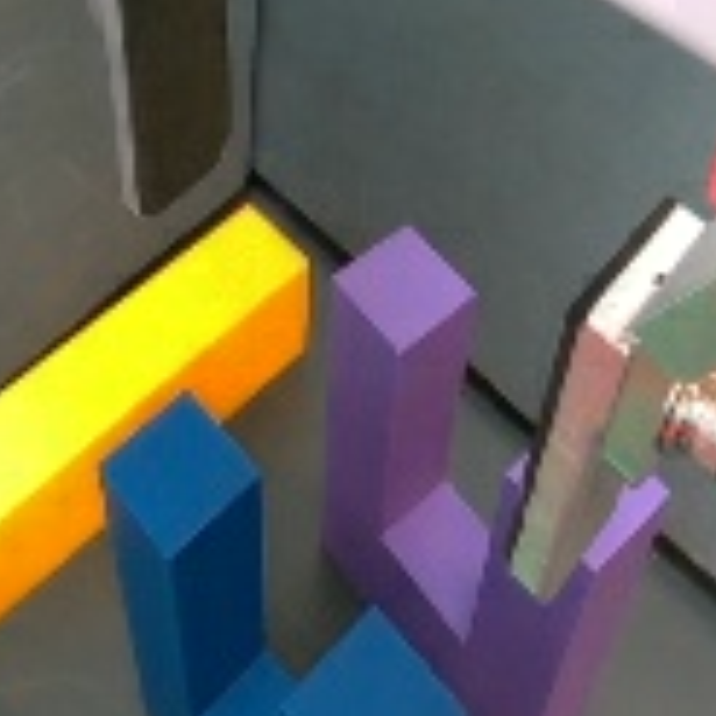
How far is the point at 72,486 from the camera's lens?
0.314 meters

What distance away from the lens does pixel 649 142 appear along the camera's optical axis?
0.358 meters

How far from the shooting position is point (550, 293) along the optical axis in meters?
0.373

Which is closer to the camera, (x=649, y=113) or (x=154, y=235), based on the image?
(x=649, y=113)

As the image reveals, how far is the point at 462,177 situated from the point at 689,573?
15.0cm

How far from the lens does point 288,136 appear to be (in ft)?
1.436

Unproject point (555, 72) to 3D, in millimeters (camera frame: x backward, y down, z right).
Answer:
(-376, -83, 77)

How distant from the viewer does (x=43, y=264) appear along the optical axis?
37.8 cm

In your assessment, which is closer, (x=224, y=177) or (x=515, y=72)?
(x=515, y=72)

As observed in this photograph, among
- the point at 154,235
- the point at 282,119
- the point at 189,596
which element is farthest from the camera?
the point at 282,119

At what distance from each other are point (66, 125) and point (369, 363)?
18.7 centimetres

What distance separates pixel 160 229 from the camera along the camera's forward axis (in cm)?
41.3

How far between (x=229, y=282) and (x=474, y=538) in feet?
0.408

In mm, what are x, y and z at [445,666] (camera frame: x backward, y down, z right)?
(-297, 76, 29)

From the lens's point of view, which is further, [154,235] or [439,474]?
[154,235]

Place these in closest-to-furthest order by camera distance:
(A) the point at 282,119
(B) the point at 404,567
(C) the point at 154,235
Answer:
(B) the point at 404,567 → (C) the point at 154,235 → (A) the point at 282,119

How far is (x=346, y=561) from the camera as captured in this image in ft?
1.082

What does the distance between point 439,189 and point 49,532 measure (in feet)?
0.636

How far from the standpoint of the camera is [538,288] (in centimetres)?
37.5

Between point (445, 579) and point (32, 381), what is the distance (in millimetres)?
157

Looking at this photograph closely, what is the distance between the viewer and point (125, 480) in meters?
0.225

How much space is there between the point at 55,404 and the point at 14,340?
0.207 feet

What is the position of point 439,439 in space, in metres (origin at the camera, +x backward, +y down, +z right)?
(-0.298, 0.020, 0.026)
